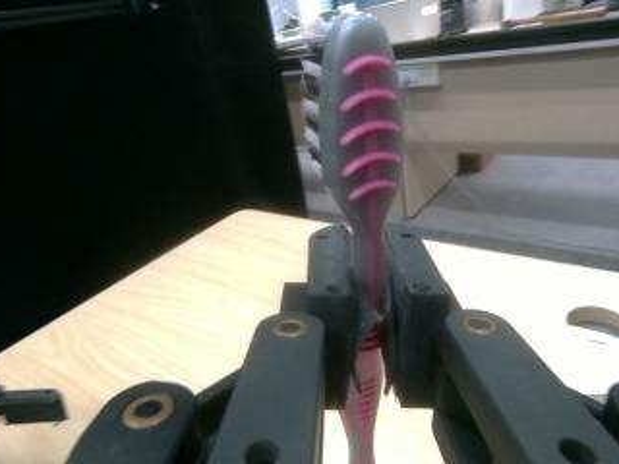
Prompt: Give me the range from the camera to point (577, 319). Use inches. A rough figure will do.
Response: Around 14in.

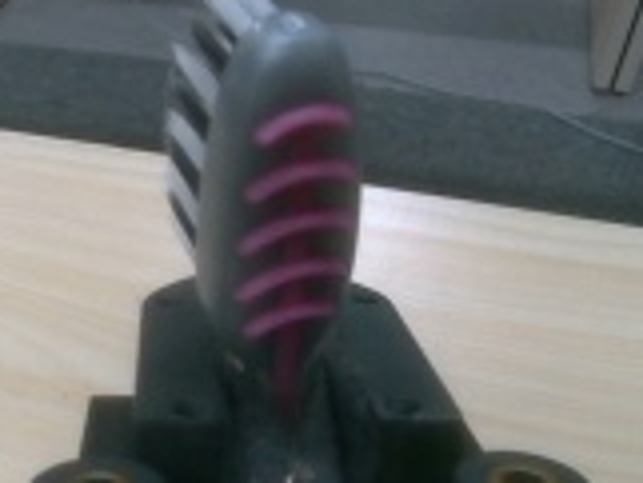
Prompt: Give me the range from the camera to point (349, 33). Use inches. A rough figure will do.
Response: Around 66in.

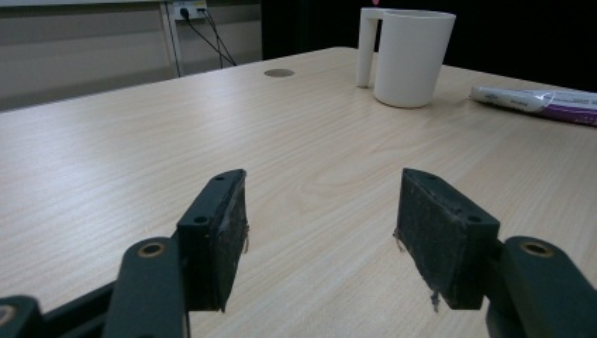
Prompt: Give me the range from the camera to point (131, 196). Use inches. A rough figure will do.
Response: Around 8in.

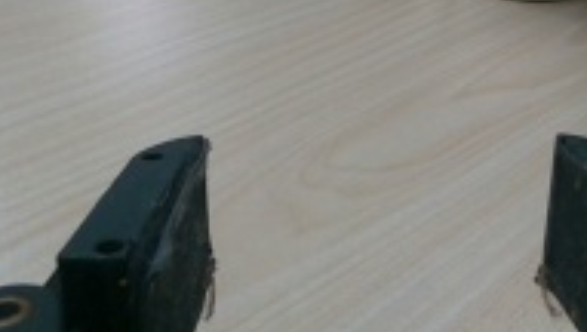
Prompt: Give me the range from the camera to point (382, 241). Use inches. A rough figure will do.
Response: Around 8in.

